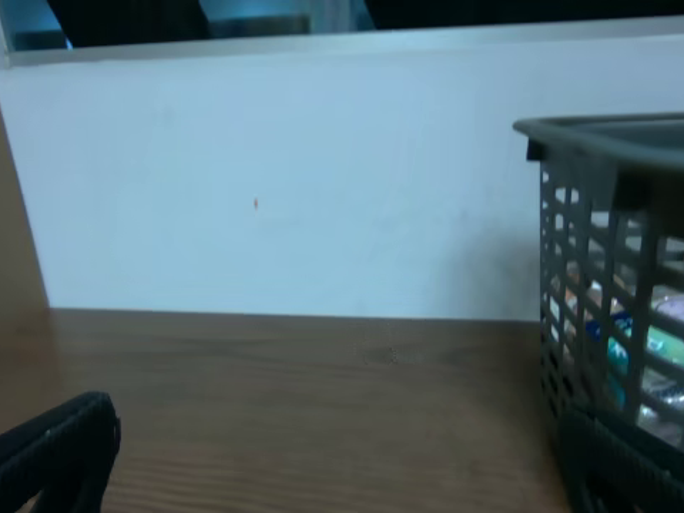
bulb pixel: no bulb in view
distance camera to the white wall at pixel (278,185): 62.3 cm
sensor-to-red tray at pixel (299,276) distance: red tray not found
pixel (128,479) or pixel (604,489) farther away: pixel (128,479)
